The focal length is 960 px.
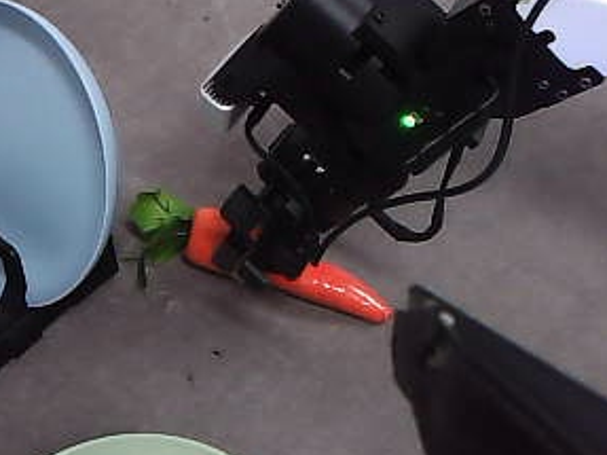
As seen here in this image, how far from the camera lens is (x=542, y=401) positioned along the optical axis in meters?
0.102

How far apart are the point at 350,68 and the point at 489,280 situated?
22.2 centimetres

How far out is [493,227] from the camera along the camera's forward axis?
0.675m

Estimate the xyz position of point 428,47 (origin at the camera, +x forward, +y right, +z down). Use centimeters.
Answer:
(47.8, 6.1, -8.9)

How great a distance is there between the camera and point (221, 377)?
59.9 cm

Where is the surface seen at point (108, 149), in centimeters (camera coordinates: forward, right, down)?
(53.4, -10.9, -4.4)

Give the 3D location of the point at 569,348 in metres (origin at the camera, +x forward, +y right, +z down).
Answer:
(0.615, 0.157, 0.070)

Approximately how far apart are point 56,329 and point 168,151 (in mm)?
170

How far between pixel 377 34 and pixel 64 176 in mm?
222

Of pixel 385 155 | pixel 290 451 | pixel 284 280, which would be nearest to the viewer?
pixel 385 155

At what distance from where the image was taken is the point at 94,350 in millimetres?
610

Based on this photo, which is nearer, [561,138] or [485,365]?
[485,365]

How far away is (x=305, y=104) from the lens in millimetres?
512

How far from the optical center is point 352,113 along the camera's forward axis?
1.632ft

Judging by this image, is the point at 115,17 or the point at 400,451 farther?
the point at 115,17

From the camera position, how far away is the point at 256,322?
624mm

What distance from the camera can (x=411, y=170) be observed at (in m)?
0.523

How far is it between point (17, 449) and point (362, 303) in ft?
0.741

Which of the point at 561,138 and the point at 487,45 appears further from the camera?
the point at 561,138

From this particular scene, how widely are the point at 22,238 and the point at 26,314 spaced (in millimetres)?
48

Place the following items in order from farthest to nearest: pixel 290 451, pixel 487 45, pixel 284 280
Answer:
pixel 284 280 > pixel 290 451 > pixel 487 45

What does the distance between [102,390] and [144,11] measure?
1.231ft

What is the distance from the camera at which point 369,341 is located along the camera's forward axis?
2.022ft
